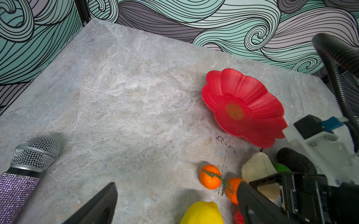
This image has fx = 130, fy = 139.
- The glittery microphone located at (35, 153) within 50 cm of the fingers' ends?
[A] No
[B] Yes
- B
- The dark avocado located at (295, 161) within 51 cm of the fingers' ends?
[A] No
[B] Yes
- B
